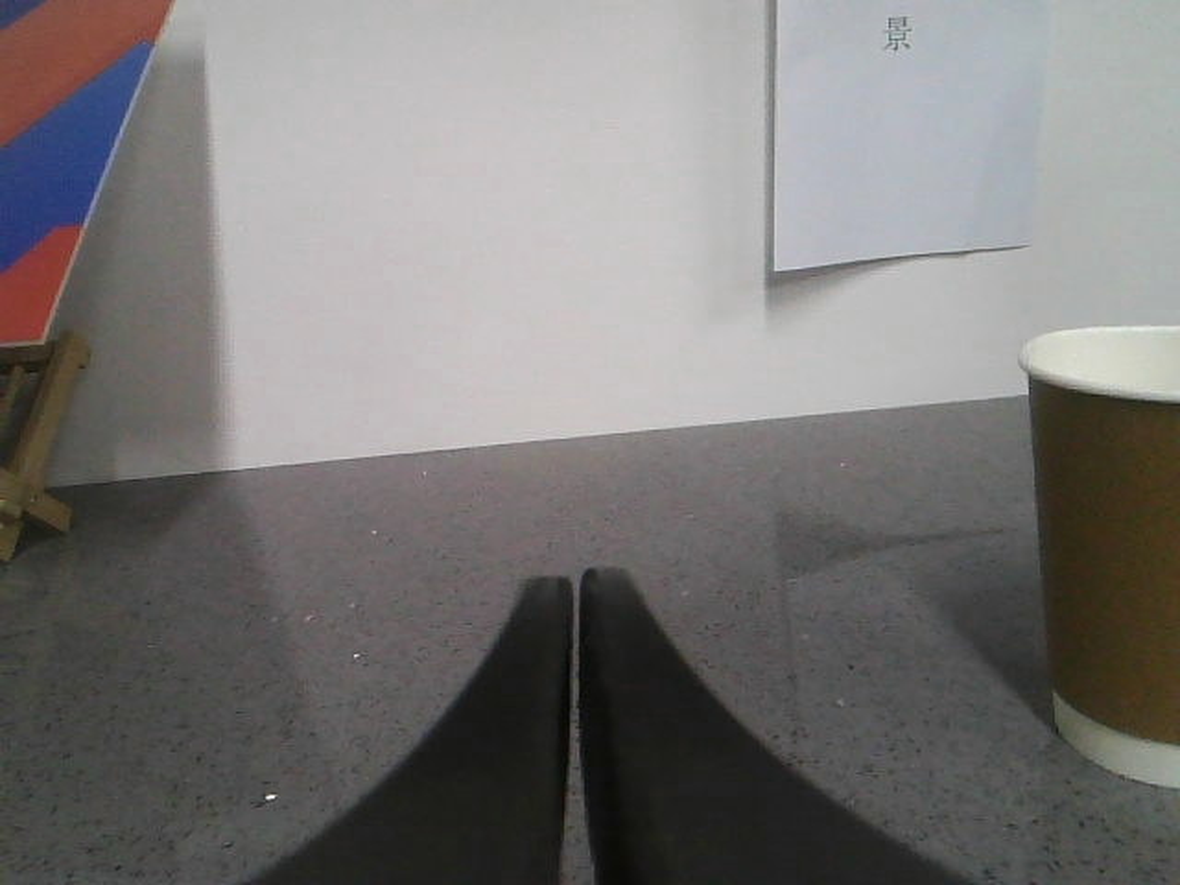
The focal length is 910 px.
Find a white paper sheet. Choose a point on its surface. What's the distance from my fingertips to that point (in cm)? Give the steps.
Where the fingertips would meet: at (575, 631), depth ≈ 12.0 cm
White paper sheet: at (908, 100), depth ≈ 62.3 cm
Ahead = object depth − fingertip depth = 62.3 − 12.0 = 50.3 cm
Right of the fingertips ≈ 22.7 cm
Down from the fingertips ≈ -23.7 cm
Distance = √(ahead² + right² + down²) = √(50.3² + 22.7² + (-23.7)²) = 60.1 cm
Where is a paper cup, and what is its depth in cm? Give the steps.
Position in the image: (1099, 668)
Opposite edges: (1100, 329), (1100, 764)
Apparent span = 764 − 329 = 435 px
Real span ≈ 14.5 cm
Depth = focal length × real span / apparent span = 910 × 14.5 / 435 = 30.3 cm
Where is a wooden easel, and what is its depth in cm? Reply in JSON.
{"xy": [63, 358], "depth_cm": 62.3}
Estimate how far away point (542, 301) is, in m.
0.663
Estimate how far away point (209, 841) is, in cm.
29.8
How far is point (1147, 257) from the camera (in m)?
0.657
